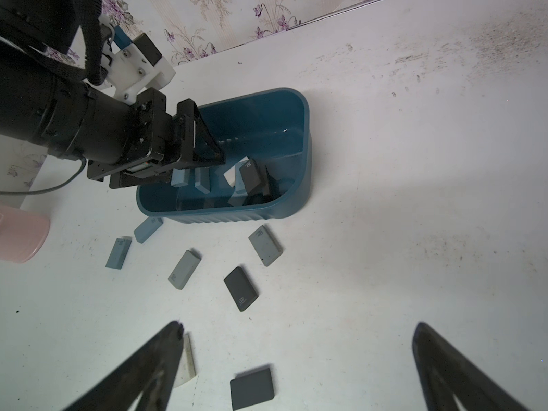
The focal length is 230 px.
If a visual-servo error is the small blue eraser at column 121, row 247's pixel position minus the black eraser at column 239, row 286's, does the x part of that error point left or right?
left
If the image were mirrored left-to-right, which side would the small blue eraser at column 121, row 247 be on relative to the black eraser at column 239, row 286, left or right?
right
